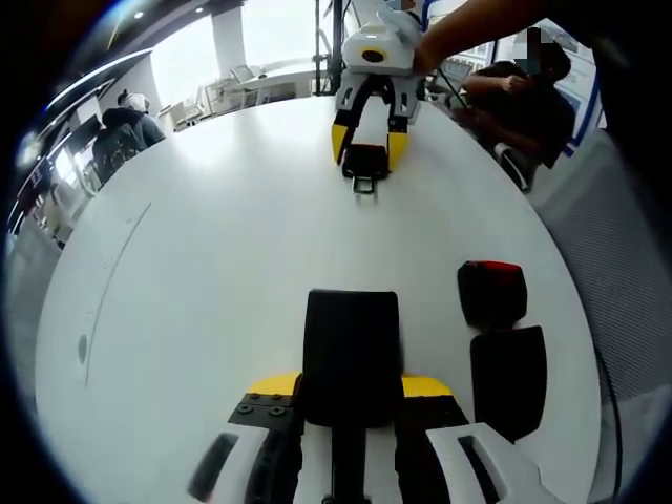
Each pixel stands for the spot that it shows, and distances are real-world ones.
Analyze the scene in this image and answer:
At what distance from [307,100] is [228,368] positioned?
0.61 meters

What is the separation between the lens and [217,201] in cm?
22.3

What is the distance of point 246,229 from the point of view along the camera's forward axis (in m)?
0.20

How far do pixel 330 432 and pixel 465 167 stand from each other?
0.34 metres

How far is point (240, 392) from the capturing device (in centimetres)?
11.8

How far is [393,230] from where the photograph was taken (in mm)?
190

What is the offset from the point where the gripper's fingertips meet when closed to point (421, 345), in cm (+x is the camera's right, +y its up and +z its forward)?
(4.6, 0.7, 2.0)

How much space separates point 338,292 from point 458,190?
0.20m

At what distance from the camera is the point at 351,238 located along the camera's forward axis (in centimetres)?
18.5

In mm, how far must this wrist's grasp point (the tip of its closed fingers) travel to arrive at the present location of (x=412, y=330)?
51

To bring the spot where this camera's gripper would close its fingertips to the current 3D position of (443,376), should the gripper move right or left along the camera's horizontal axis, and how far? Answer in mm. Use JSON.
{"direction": "right", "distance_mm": 60}

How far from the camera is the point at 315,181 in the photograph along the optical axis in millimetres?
232

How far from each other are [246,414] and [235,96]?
166.75 inches

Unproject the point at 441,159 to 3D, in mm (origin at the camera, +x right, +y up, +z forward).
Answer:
(134, 155, 267)

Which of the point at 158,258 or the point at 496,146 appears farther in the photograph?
the point at 496,146

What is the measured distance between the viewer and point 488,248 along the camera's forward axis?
18.0 cm

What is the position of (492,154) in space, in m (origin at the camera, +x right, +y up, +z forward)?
(0.564, 0.439, 0.638)

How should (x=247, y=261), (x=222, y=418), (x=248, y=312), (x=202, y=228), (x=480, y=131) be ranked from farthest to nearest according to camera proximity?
1. (x=480, y=131)
2. (x=202, y=228)
3. (x=247, y=261)
4. (x=248, y=312)
5. (x=222, y=418)

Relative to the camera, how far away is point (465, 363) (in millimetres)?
126

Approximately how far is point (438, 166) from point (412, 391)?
27.0 cm

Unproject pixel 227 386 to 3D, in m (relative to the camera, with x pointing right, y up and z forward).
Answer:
(-0.080, -0.079, 0.119)

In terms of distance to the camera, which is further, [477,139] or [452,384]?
[477,139]

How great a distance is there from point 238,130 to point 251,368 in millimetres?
453

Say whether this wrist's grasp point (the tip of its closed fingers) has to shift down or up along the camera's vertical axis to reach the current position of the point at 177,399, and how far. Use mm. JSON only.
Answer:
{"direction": "down", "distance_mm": 39}

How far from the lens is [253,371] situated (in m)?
0.13

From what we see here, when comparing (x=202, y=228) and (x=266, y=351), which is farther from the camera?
(x=202, y=228)

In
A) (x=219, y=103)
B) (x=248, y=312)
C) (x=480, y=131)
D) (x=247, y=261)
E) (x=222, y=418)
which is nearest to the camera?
(x=222, y=418)
